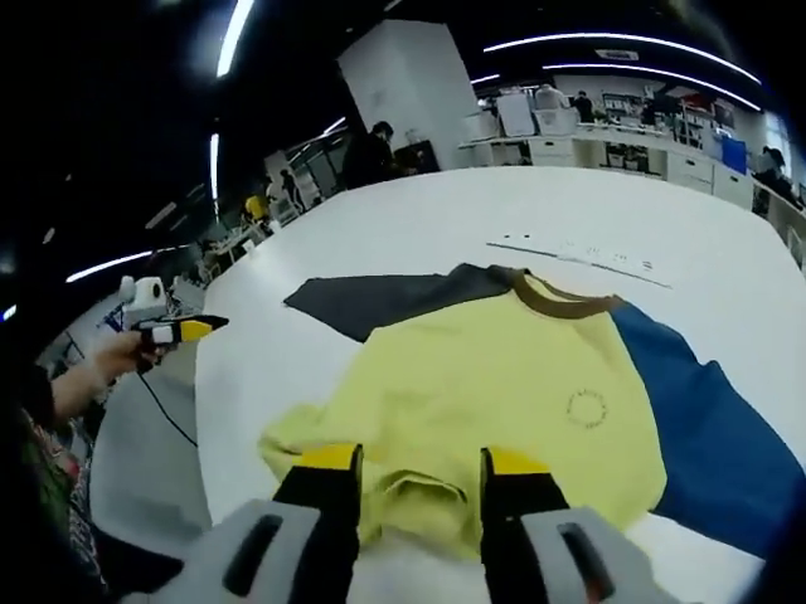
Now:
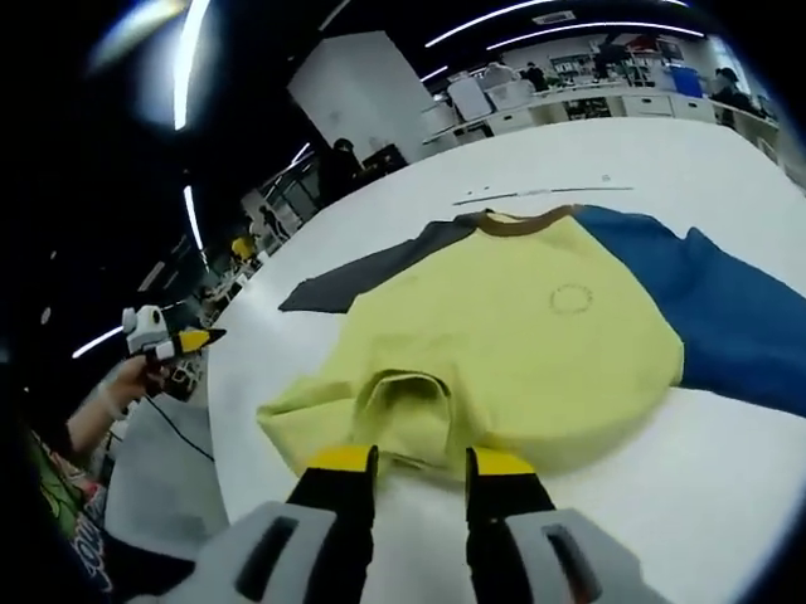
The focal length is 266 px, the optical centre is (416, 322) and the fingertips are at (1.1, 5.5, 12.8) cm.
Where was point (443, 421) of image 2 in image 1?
[457, 520]
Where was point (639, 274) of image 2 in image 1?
[652, 399]
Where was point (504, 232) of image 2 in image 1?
[539, 306]
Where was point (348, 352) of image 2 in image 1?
[357, 395]
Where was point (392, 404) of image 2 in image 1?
[405, 492]
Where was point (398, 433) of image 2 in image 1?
[408, 516]
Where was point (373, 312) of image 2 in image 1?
[389, 354]
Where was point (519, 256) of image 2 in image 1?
[548, 339]
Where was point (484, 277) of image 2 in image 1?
[510, 355]
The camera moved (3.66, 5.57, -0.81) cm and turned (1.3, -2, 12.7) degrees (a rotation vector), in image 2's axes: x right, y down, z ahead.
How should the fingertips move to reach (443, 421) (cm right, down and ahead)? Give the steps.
Same point in image 1: (457, 520)
Lens distortion: too large to triangulate
Depth: about 13.7 cm
Right of the camera: about 1.5 cm
Down from the camera: about 5.4 cm
From the fingertips = (right, down, depth) - fingertips = (1.5, 5.4, 13.7) - (1.1, 5.5, 12.8) = (0.4, -0.1, 0.9) cm
Would closing now pinch that exact spot? maybe
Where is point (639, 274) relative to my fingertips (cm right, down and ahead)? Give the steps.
Same point in image 1: (652, 399)
Lens distortion: too large to triangulate
Depth: about 14.1 cm
Right of the camera: about 16.2 cm
Down from the camera: about -3.5 cm
From the fingertips = (right, down, depth) - fingertips = (16.2, -3.5, 14.1) - (1.1, 5.5, 12.8) = (15.1, -9.0, 1.3) cm
Would closing now pinch that exact spot? no
